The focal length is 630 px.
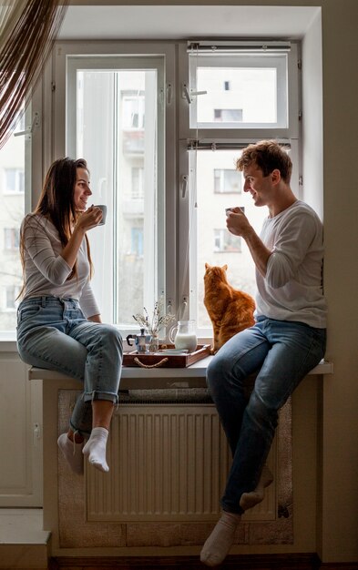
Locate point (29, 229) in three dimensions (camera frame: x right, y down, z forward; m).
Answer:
(-0.52, -0.19, 2.22)

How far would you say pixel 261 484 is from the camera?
2074 mm

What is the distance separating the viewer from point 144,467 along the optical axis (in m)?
2.27

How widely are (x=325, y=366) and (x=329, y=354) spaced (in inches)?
2.2

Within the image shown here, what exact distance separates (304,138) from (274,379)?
3.33ft

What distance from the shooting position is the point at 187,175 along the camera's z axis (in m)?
2.56

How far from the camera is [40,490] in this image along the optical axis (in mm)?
2562

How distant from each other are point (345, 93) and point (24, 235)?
1.25 metres

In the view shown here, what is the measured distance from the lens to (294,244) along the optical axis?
216 centimetres

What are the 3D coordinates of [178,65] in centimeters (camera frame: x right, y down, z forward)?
(0, -89, 255)

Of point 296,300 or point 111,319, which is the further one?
point 111,319

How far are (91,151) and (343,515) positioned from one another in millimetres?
1697

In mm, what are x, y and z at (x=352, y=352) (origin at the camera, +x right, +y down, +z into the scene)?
(624, 244, 2273)

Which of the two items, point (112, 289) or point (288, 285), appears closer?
point (288, 285)

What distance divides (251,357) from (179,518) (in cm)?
65

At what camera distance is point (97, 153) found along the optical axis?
259 centimetres

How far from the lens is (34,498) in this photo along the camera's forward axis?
2564mm

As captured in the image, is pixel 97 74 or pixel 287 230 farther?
pixel 97 74

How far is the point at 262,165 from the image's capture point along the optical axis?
7.48ft

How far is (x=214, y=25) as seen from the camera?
2.43 metres

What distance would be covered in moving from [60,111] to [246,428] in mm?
1426
